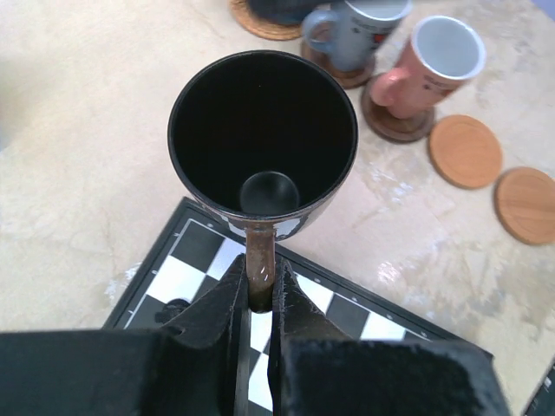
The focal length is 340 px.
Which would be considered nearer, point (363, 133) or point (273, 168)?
point (273, 168)

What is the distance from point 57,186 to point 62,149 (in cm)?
3.7

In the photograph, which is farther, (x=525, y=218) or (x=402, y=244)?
(x=525, y=218)

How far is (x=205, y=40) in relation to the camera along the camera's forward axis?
14.63 inches

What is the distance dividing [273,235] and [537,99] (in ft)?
1.543

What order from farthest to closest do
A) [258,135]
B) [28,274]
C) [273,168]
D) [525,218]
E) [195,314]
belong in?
[525,218], [28,274], [273,168], [258,135], [195,314]

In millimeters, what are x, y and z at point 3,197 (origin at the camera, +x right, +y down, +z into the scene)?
(-248, -12, 296)

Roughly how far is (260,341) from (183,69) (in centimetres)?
28.4

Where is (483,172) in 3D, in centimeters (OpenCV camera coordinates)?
(22.5, -4.3, 37.6)

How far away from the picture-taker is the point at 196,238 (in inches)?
11.51

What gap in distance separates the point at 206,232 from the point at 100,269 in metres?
0.098

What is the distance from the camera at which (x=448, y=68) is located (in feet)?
1.106

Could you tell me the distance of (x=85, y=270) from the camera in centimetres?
29.0

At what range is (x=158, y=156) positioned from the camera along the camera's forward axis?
32.8 cm

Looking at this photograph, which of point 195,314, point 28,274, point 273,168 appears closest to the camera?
point 195,314

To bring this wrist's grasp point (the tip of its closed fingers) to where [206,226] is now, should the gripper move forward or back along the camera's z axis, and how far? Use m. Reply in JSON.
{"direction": "forward", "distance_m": 0.149}

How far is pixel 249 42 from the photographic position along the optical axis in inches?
14.94

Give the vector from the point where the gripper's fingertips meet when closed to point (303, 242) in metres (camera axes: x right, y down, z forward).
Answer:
(0.028, 0.006, 0.179)

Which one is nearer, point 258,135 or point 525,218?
point 258,135

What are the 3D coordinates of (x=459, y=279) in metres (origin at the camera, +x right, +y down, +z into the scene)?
(0.180, 0.070, 0.343)

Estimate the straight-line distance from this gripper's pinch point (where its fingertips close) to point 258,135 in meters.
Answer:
0.064

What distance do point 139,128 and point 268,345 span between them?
238 millimetres

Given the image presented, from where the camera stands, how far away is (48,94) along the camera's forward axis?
327 mm

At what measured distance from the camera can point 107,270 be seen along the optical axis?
29.3 cm

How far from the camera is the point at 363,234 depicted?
13.37 inches

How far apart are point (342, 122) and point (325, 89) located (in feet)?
0.048

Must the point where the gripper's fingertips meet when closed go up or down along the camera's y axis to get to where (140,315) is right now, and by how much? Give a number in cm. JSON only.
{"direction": "down", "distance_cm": 6.0}
